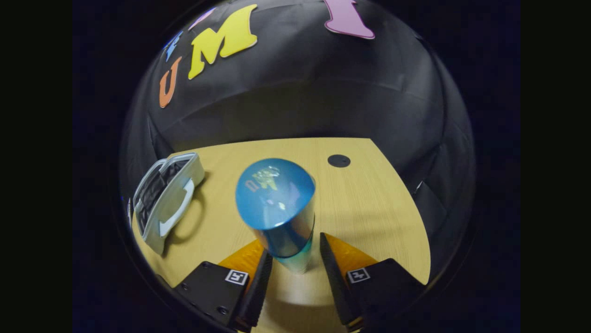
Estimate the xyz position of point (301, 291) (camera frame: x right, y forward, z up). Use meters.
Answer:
(0.009, 0.135, -0.182)

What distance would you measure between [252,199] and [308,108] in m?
0.510

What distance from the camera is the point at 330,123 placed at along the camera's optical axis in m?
0.527

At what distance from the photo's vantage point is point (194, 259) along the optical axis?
6.70 inches

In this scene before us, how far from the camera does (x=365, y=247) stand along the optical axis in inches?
7.09

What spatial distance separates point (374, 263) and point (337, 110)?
1.725ft

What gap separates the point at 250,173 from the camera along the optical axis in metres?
0.068

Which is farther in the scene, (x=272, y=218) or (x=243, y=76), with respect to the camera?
(x=243, y=76)

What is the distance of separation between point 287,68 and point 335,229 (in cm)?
52.8

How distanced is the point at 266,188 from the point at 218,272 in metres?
0.071

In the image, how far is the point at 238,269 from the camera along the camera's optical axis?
75mm

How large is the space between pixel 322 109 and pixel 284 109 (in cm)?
13.1

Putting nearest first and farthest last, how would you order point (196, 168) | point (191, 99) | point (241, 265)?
1. point (241, 265)
2. point (196, 168)
3. point (191, 99)

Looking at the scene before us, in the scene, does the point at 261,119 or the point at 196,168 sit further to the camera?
the point at 261,119

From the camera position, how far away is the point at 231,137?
58.3 centimetres

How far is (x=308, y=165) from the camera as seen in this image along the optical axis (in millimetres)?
374

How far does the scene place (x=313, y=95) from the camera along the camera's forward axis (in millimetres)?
471

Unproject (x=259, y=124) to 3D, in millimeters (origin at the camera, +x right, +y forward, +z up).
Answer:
(-133, 549, 183)

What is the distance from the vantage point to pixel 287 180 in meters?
0.064

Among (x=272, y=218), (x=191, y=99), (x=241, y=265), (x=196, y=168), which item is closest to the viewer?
(x=272, y=218)

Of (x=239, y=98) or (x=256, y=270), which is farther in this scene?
(x=239, y=98)

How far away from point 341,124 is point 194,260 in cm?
60.3

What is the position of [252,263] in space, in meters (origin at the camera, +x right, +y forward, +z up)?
(-0.031, 0.084, -0.077)
